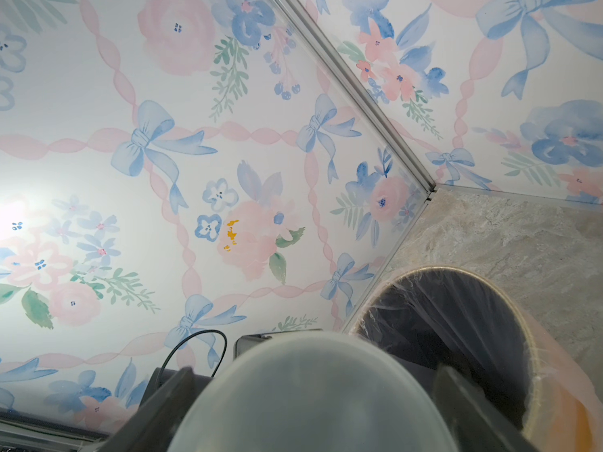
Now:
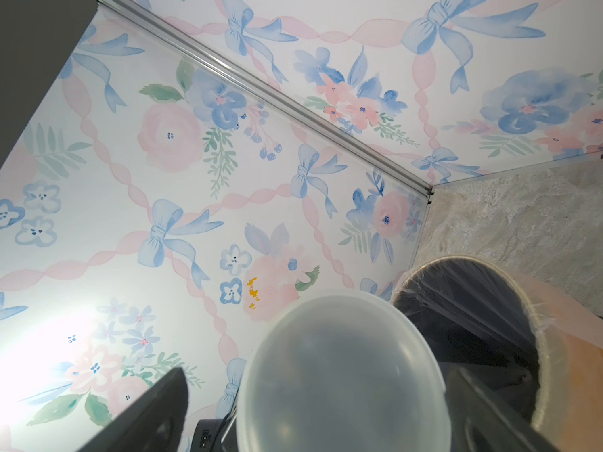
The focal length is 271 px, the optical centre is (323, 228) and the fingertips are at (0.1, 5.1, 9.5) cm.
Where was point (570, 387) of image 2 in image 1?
[550, 436]
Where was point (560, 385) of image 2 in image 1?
[543, 433]
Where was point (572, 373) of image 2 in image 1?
[555, 424]
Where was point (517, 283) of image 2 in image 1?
[525, 321]
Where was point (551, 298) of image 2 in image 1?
[549, 344]
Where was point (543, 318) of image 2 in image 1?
[544, 365]
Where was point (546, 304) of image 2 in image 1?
[548, 351]
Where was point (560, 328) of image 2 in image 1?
[557, 380]
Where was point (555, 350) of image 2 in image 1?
[548, 400]
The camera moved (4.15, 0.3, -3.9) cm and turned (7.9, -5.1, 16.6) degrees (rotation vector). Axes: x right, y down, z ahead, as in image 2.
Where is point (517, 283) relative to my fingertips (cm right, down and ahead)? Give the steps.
Match in image 1: (525, 321)
Lens distortion: small
Corrected for the turn = (525, 321) rotated by (-7.9, 5.1, -16.6) degrees = (603, 299)
Shift in x = 603 - 517 = 86 px
Pixels from centre = 603 - 323 = 280 px
Depth = (focal length × move right - pixels from centre × move ahead) / shift = (271 × 4.15 - 280 × (-3.9)) / 86 = (1124.65 - (-1092)) / 86 = 2216.65 / 86 = 25.8 cm
Right of the camera ≈ 18.6 cm
Down from the camera ≈ 4.8 cm
From the fingertips = (right, down, depth) - fingertips = (18.6, 4.8, 25.8) - (0.1, 5.1, 9.5) = (18.5, -0.3, 16.3) cm
Is that point where the fingertips would close? no
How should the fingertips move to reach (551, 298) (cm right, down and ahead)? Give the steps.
Match in image 1: (549, 344)
Lens distortion: small
Corrected for the turn = (549, 344) rotated by (-7.9, 5.1, -16.6) degrees = (643, 318)
Shift in x = 643 - 551 = 92 px
Pixels from centre = 643 - 323 = 320 px
Depth = (focal length × move right - pixels from centre × move ahead) / shift = (271 × 4.15 - 320 × (-3.9)) / 92 = (1124.65 - (-1248)) / 92 = 2372.65 / 92 = 25.8 cm
Right of the camera ≈ 21.8 cm
Down from the camera ≈ 6.2 cm
From the fingertips = (right, down, depth) - fingertips = (21.8, 6.2, 25.8) - (0.1, 5.1, 9.5) = (21.7, 1.1, 16.3) cm
Is that point where the fingertips would close? no
